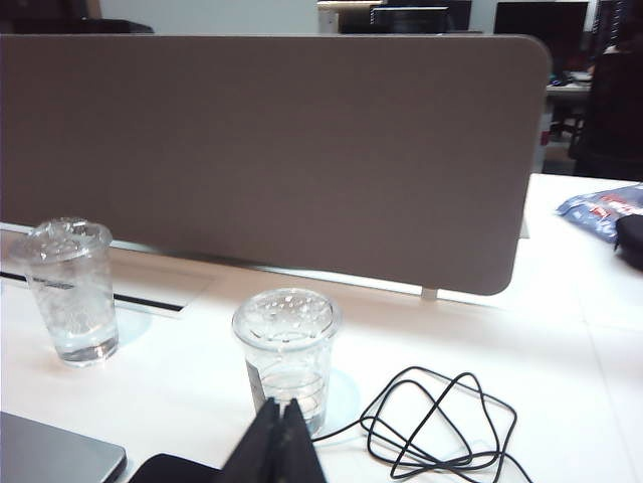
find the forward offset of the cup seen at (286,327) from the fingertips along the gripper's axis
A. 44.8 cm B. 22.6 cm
B
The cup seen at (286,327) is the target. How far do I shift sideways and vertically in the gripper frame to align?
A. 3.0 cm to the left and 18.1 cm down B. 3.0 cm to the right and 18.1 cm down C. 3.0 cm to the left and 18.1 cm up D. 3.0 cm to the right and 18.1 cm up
A
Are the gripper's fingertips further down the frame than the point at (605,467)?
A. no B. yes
A
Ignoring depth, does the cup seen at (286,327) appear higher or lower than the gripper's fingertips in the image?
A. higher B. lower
A
